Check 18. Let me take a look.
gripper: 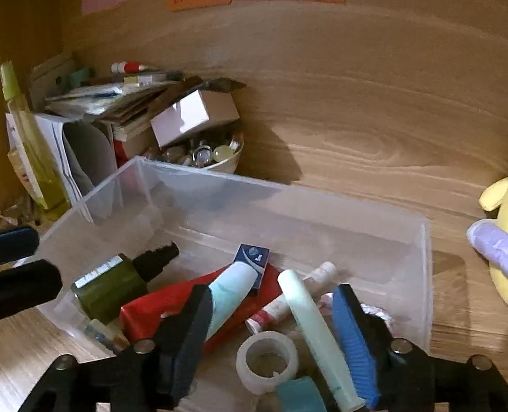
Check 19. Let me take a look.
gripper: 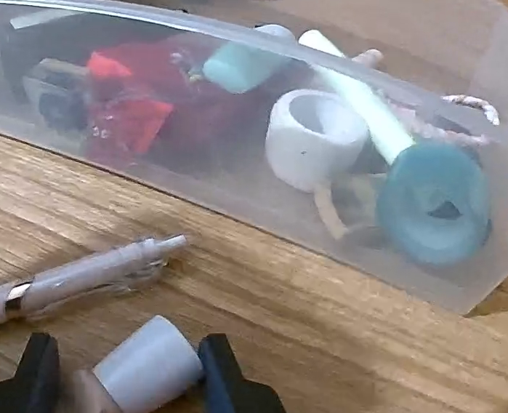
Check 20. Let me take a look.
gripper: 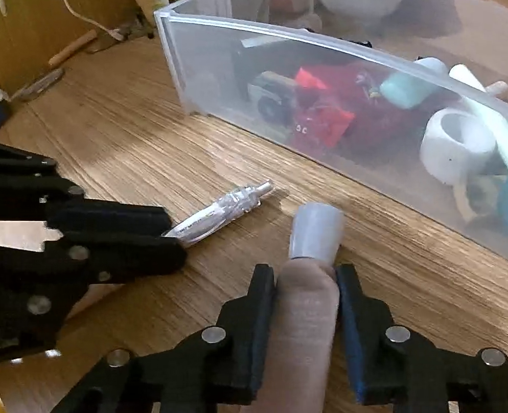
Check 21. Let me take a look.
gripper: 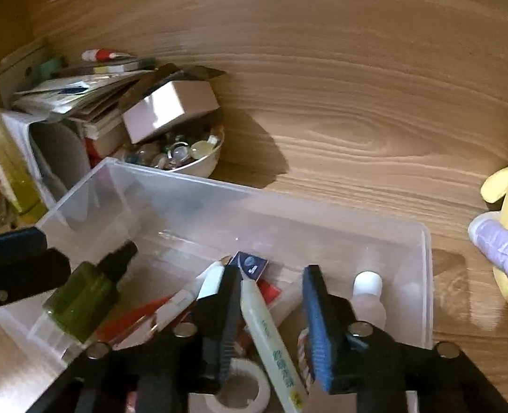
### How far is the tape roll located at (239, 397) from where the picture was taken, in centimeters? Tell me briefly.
Somewhere near 14.0 cm.

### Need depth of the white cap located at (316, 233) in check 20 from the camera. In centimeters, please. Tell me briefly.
Around 12.1 cm.

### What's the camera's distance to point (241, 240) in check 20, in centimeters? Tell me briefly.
Approximately 14.6 cm.

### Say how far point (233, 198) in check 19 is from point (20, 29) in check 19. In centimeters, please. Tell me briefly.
Looks like 9.4 cm.

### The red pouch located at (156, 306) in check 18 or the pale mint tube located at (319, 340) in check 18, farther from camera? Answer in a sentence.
The red pouch, it's more distant.

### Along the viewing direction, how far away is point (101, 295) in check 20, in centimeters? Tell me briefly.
Maybe 13.1 cm.

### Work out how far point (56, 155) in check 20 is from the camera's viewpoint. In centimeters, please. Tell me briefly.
Somewhere near 21.6 cm.

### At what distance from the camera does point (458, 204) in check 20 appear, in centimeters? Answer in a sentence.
The camera is 11.6 cm from point (458, 204) in check 20.

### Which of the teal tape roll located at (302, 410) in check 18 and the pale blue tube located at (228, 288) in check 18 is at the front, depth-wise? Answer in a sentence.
It's the teal tape roll.

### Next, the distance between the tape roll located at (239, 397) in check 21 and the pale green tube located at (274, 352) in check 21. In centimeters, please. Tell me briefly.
Estimated: 3.4 cm.

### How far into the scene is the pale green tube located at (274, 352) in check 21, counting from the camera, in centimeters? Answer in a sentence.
That's 14.8 cm.

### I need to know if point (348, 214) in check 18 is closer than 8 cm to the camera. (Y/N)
N

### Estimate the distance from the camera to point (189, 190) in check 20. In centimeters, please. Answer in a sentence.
Point (189, 190) in check 20 sits about 17.0 cm away.

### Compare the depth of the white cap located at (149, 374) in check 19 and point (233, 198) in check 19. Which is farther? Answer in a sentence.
It's point (233, 198) in check 19.

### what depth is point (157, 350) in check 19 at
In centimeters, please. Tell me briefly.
Depth: 10.7 cm.

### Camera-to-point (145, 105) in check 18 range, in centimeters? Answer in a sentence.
I'd say 27.9 cm.

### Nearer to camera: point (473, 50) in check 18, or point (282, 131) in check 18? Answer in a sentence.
Point (473, 50) in check 18 is nearer.

